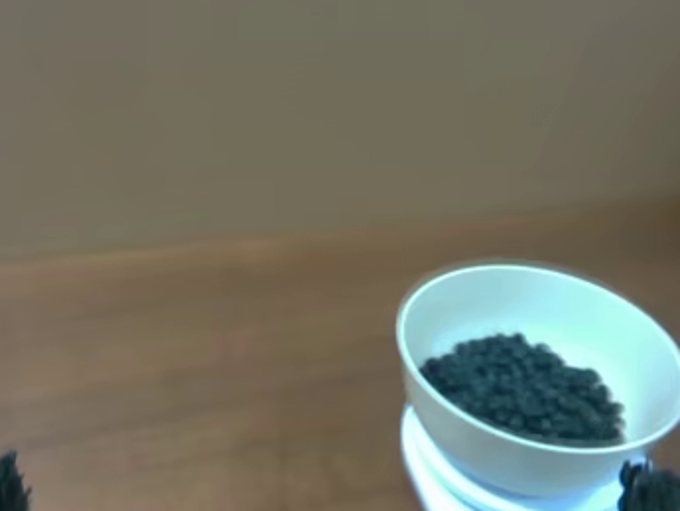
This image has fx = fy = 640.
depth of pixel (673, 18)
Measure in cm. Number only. 66.1
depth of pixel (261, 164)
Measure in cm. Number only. 63.1
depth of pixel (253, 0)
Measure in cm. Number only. 54.8
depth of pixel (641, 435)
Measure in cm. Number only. 37.7
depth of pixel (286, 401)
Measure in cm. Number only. 47.1
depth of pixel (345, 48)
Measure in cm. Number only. 59.1
